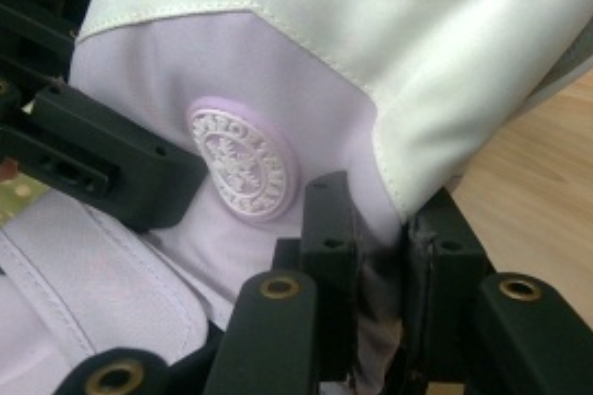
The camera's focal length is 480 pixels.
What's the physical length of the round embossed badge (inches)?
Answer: 1.0 inches
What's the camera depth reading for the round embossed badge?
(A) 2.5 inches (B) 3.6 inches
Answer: (B) 3.6 inches
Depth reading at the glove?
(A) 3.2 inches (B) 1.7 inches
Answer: (A) 3.2 inches
